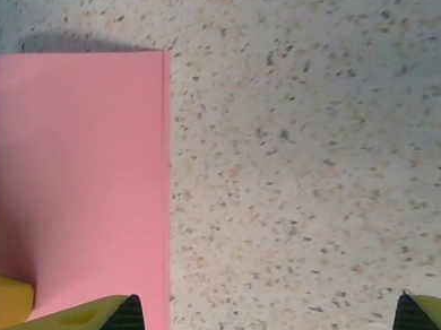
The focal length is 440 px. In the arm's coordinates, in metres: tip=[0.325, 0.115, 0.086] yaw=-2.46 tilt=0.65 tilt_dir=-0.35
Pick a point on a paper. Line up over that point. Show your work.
Paper: pixel (80, 172)
Where the gripper would land: (344, 262)
Error right in the image ≈ -0.125 m
Error up in the image ≈ 0.037 m
Image right, in the arm's axes = (cos(yaw), sin(yaw)) = (cos(-2.46), sin(-2.46)) = (-0.777, -0.630)
Image up, in the arm's axes = (-sin(yaw), cos(yaw)) = (0.630, -0.777)
Move = error right * image right + error up * image up = -0.125 * (-0.777, -0.630) + 0.037 * (0.630, -0.777) = (0.120, 0.050) m
Goal = tip + move = (0.325, 0.115) + (0.120, 0.050) = (0.445, 0.165) m
Length of the move = sqrt(0.120^2 + 0.050^2) = 0.130 m
Lined up already (within 0.02 m)? 0.130 >= 0.02, so no
